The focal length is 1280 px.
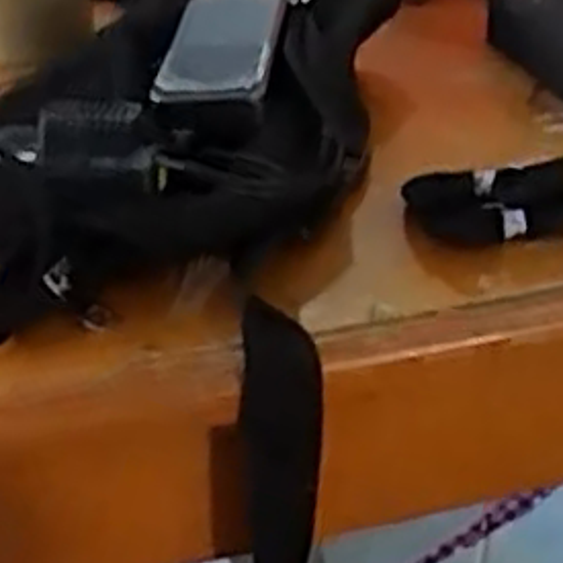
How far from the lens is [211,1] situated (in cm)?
64.4

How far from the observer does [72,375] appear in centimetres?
48.5

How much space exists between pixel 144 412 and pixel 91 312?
51 millimetres

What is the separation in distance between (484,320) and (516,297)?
0.018m

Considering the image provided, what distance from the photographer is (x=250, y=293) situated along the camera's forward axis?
0.519 metres

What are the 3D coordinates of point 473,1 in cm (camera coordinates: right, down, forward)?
(11.3, -16.5, 74.4)

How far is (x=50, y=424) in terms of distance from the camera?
1.576ft

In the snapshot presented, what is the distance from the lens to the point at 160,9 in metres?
0.658

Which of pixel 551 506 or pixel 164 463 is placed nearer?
pixel 164 463

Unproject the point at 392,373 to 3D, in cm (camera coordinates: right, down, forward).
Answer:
(4.3, 3.6, 50.0)

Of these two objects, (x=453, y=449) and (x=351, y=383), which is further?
(x=453, y=449)

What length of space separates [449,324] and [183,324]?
10.5cm

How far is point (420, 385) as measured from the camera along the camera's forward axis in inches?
20.13

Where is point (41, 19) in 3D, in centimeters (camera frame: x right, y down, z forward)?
(-13.3, -14.6, 71.3)

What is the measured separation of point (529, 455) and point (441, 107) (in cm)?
18.9

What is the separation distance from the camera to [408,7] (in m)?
0.745

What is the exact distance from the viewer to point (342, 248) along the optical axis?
0.527 meters

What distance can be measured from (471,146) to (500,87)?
0.064 metres

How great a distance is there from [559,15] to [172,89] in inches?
8.78

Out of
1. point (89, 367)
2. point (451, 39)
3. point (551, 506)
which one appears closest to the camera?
point (89, 367)

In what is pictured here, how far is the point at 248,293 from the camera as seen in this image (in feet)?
1.702

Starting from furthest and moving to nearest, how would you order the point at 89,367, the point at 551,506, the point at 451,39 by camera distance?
the point at 551,506
the point at 451,39
the point at 89,367

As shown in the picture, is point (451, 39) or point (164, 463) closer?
point (164, 463)
